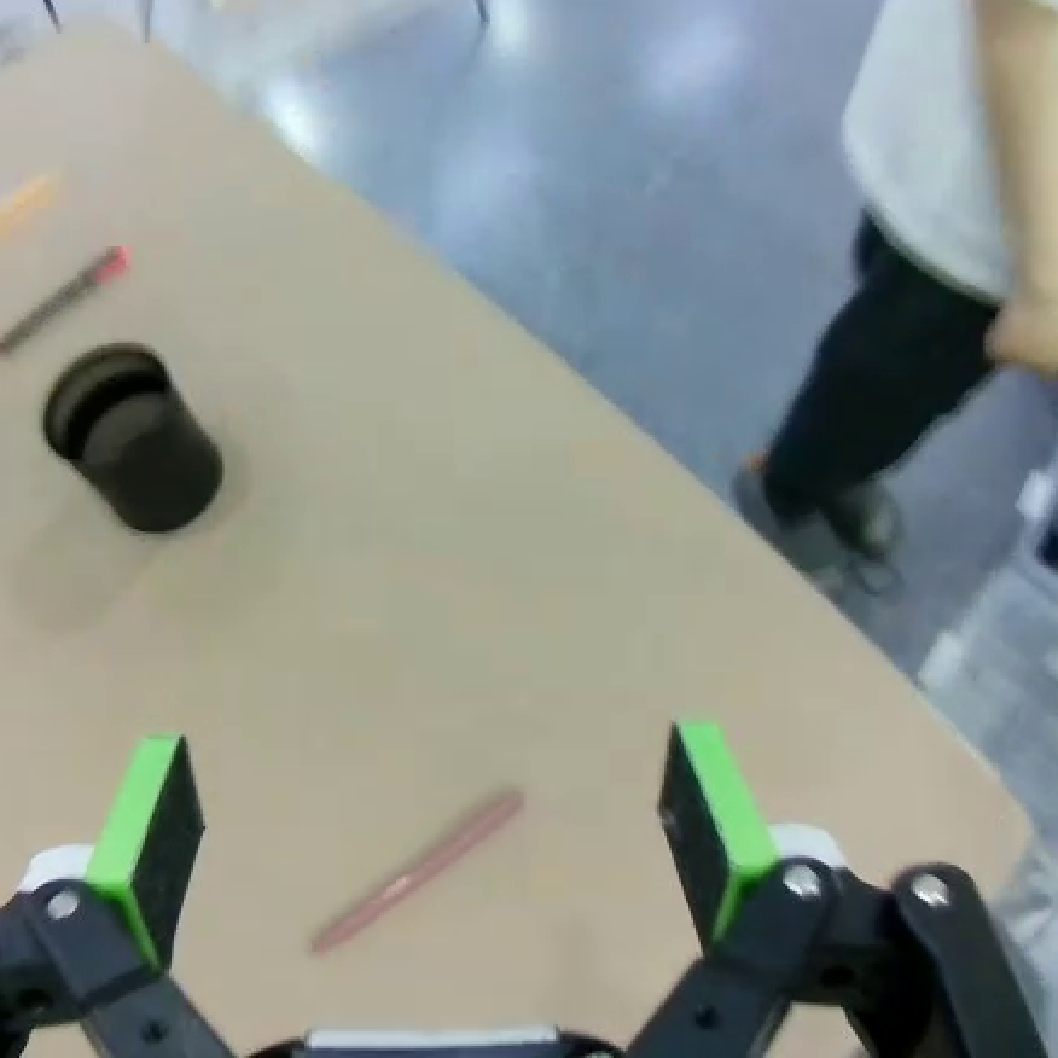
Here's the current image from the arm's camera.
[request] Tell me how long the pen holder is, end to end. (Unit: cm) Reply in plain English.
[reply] I'd put the pen holder at 12.0 cm.
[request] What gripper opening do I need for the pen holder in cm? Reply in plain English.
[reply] That'd be about 7.1 cm.
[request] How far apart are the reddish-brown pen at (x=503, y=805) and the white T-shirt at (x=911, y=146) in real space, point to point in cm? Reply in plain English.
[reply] Around 60.2 cm, point to point.
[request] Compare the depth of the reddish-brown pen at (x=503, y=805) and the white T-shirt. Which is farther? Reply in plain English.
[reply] the white T-shirt
